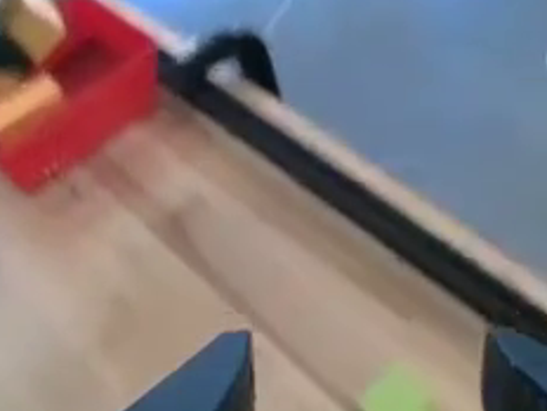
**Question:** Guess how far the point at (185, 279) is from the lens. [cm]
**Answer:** 50.4cm

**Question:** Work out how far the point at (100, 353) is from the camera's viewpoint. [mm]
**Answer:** 480mm

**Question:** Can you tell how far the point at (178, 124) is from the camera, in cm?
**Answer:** 59.8cm

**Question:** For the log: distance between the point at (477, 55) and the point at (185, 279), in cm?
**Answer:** 153.0cm

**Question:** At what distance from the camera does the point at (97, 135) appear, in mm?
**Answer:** 589mm

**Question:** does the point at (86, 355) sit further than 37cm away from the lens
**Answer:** yes

